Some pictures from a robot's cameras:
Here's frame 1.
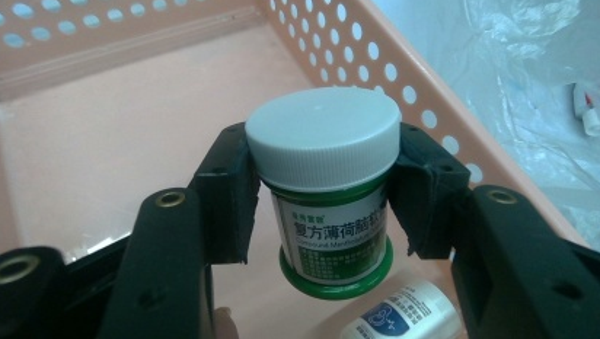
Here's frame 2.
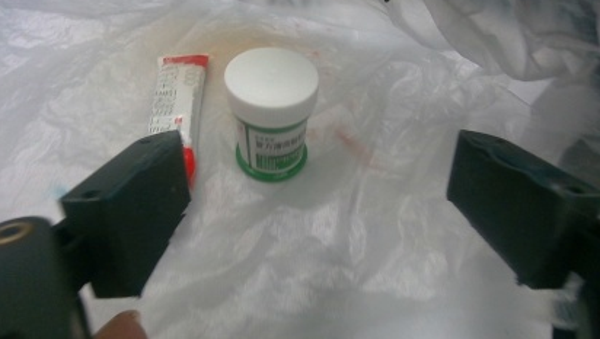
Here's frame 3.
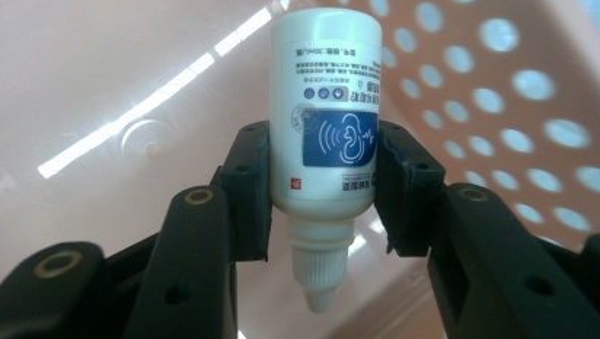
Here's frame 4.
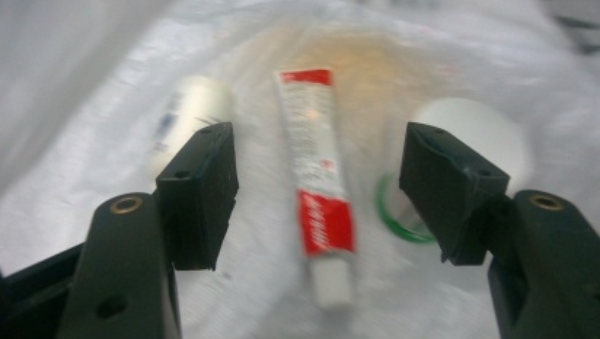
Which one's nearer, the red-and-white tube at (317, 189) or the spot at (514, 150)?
The spot at (514, 150)
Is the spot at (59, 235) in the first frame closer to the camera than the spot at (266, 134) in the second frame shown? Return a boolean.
False
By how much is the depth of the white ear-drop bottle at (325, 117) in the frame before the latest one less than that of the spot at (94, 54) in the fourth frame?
10.0 cm
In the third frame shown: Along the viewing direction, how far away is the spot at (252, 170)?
8.0 cm
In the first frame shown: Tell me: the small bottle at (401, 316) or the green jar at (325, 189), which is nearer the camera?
The green jar
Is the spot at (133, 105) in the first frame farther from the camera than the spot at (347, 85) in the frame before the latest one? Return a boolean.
True
